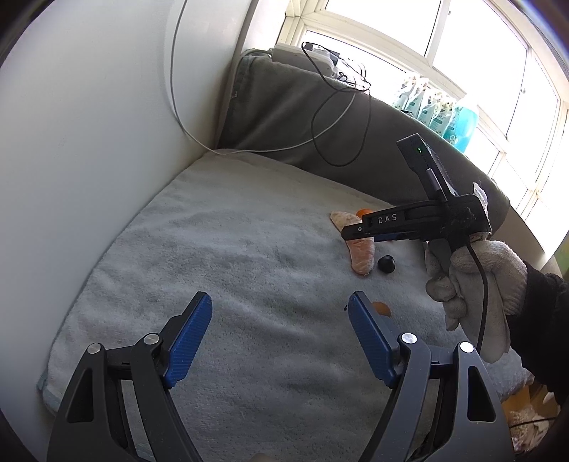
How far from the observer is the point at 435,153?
367mm

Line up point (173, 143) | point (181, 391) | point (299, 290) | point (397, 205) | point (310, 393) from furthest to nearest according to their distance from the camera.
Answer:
point (397, 205), point (173, 143), point (299, 290), point (310, 393), point (181, 391)

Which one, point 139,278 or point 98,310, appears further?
point 139,278

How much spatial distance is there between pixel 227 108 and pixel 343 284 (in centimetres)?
36.1

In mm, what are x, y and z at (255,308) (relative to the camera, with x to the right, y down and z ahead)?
(-21, 59, 173)

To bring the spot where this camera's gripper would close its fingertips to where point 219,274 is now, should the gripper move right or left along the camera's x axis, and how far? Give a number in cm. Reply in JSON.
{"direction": "left", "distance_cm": 5.4}

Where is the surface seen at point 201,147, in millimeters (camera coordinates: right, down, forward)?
(-139, -158, 348)

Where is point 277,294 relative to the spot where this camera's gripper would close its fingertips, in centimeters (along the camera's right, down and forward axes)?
(-0.3, 1.6, 5.6)

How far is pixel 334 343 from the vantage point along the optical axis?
165mm

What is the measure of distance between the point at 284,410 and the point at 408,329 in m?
0.157

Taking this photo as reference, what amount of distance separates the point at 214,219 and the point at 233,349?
0.482 feet

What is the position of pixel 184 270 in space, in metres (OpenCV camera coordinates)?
(-0.085, 0.030, 0.178)

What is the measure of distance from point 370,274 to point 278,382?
0.563 ft

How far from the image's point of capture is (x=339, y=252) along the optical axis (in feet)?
0.866

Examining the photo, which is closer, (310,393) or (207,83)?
(310,393)

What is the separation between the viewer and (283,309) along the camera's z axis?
17.8 centimetres

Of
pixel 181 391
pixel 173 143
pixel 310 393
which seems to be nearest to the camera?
pixel 181 391

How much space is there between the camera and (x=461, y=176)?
1.262 ft

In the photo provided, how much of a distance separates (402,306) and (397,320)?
0.025 meters

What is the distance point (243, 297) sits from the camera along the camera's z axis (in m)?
0.177

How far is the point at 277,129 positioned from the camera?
1.277ft

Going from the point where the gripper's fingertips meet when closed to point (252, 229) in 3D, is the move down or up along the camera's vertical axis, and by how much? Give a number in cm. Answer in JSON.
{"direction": "up", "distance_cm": 4.3}

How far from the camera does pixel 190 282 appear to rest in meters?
0.172

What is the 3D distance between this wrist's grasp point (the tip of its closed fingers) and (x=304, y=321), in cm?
6.1

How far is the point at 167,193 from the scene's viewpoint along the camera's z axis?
25.2 cm

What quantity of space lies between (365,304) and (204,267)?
142mm

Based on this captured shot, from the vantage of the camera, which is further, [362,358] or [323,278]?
[323,278]
